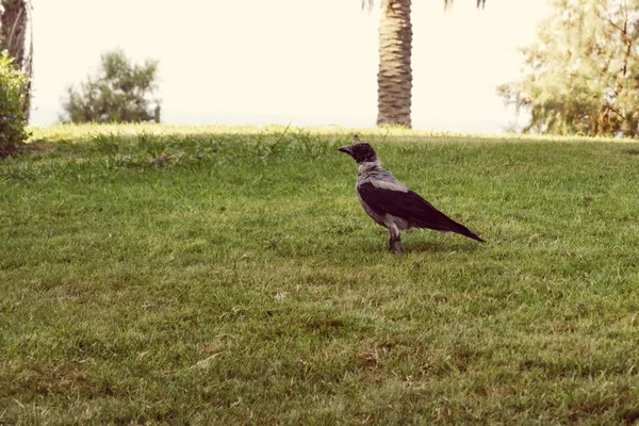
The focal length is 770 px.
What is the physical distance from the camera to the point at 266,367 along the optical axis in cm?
461

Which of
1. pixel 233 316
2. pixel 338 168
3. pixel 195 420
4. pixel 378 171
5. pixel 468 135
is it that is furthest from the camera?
pixel 468 135

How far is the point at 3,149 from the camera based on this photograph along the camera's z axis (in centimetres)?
1395

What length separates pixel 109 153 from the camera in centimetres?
1367

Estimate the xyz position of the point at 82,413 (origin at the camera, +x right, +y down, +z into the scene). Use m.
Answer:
(-1.23, 1.04, 4.00)

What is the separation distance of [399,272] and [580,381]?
2530mm

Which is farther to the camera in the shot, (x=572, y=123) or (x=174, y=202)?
(x=572, y=123)

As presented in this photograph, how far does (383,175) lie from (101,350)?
3.40 metres

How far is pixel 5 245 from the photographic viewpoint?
8.07 metres

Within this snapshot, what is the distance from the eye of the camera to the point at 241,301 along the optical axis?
588 cm

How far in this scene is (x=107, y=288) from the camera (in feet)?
21.0

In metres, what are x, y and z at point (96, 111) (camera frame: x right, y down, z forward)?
(-10.31, -4.70, 35.62)

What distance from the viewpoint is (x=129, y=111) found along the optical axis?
35.1 metres

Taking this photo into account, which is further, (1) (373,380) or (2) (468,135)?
(2) (468,135)

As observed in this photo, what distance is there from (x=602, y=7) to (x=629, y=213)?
76.3ft

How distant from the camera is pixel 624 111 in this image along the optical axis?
3042 cm

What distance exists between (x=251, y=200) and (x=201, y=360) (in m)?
5.57

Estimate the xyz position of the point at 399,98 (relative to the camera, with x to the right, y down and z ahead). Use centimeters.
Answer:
(204, -290, 1953)

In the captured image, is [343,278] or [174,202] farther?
[174,202]

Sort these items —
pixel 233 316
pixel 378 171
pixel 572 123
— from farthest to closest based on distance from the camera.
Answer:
1. pixel 572 123
2. pixel 378 171
3. pixel 233 316

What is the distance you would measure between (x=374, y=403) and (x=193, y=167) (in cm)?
887

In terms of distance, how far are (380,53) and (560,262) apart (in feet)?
44.0

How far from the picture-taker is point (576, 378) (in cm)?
428
